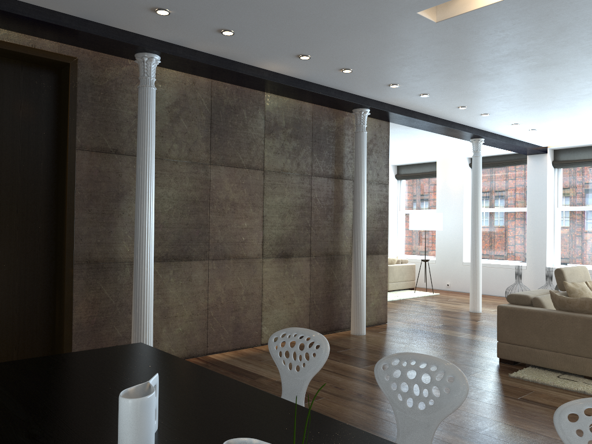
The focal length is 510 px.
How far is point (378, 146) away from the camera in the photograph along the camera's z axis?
7247 millimetres

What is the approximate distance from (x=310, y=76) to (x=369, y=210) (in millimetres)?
2260

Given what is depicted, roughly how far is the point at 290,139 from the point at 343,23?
214cm

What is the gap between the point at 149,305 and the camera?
4.61 m

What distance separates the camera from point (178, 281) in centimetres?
514

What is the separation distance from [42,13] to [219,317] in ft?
10.6

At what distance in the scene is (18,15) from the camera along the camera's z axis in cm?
381

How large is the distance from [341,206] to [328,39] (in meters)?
2.69

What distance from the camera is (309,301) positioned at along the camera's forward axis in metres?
6.35

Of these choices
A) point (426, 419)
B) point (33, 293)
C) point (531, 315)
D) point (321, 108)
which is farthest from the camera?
point (321, 108)

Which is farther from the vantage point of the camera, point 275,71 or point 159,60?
point 275,71

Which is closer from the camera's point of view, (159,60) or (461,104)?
(159,60)

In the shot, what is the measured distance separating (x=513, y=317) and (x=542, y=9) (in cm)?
289

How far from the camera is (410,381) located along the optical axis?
2026 millimetres

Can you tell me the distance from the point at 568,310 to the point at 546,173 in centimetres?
591

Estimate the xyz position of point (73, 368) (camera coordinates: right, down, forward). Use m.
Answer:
(-0.94, 0.62, 2.17)

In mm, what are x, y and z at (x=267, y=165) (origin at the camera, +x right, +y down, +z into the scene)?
(-323, -650, 5913)

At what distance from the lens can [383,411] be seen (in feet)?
12.4

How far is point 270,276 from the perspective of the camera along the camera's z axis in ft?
19.5

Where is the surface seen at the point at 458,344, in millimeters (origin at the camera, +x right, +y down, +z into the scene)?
(1923, 1452, 6058)

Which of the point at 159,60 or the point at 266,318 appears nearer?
the point at 159,60

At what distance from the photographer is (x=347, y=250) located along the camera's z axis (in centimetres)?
680

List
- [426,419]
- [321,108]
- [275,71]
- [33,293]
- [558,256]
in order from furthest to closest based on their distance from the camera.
[558,256] > [321,108] > [275,71] > [33,293] > [426,419]
